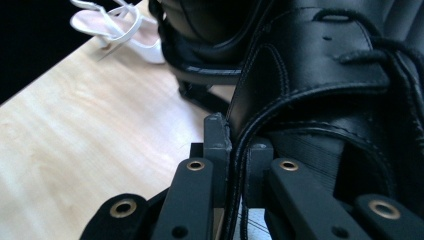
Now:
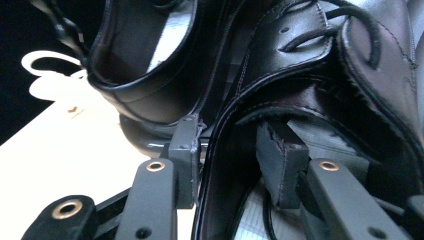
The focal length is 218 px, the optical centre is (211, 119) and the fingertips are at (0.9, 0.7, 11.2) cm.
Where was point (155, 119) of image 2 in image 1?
[205, 36]
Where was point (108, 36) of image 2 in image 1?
out of view
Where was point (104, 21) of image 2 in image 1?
out of view
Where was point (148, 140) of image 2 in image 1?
[189, 63]
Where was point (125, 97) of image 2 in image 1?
[188, 3]
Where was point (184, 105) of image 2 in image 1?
[225, 30]
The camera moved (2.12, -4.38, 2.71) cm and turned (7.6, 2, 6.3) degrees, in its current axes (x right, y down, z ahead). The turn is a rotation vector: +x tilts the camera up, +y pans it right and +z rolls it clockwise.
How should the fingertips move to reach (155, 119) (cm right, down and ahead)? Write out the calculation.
Match in image 1: (205, 36)
Lens distortion: small
Without the rotation = (205, 36) rotated by (-7.6, -2, -6.3) degrees = (191, 69)
Shift in y = 69 - 119 = -50 px
Pixels from centre = 69 - 119 = -50 px
Depth = (focal length * move down - pixels from centre * move ahead) / shift = (218 * (-4.38) - (-50) * 2.71) / (-50) = (-954.84 - (-135.5)) / (-50) = -819.34 / (-50) = 16.4 cm
Right of the camera = (x - centre x) * depth / focal length = (155 - 211) * 16.4 / 218 = -4.2 cm
Down from the camera = (y - centre y) * depth / focal length = (119 - 119) * 16.4 / 218 = 0.0 cm
From the fingertips = (right, down, depth) - fingertips = (-4.2, 0.0, 16.4) - (0.9, 0.7, 11.2) = (-5.1, -0.7, 5.2) cm
Is that point where the fingertips would close? no
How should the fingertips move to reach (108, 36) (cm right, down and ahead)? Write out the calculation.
Match in image 1: out of view, so can't triangulate
Depth by eye ~ 16.3 cm
Right of the camera = (x - centre x) * depth / focal length = (108 - 211) * 16.3 / 218 = -7.7 cm
Down from the camera = (y - centre y) * depth / focal length = (36 - 119) * 16.3 / 218 = -6.2 cm
From the fingertips = (right, down, depth) - fingertips = (-7.7, -6.2, 16.3) - (0.9, 0.7, 11.2) = (-8.6, -6.9, 5.1) cm
Is that point where the fingertips would close? no
